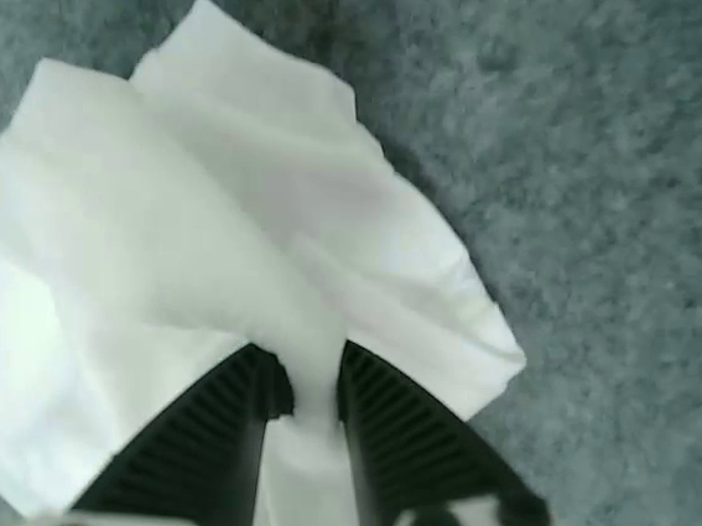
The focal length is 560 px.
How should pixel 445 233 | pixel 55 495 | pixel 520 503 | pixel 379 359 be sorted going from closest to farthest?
pixel 520 503, pixel 379 359, pixel 445 233, pixel 55 495

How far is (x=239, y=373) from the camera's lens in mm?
121

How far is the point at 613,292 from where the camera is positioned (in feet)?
0.572

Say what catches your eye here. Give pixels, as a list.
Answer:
- white shirt (230, 228)

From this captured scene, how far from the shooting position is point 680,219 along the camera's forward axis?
0.169 m

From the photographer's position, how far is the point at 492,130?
0.540ft

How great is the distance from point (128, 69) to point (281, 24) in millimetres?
49

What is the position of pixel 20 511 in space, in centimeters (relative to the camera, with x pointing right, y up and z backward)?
(-11.1, -8.4, -18.8)

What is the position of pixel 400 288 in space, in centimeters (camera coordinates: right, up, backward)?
(1.4, -0.7, -16.1)

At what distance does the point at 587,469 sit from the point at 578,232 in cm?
7.8

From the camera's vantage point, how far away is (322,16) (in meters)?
0.153

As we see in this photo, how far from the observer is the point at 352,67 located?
0.513 ft

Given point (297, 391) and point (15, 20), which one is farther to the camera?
point (15, 20)

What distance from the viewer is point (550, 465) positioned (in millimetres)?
185

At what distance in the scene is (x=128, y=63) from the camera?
16.4 centimetres

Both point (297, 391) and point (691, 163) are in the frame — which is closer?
point (297, 391)

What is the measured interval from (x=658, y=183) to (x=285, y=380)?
0.123 m

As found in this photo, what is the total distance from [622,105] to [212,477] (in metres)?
0.147
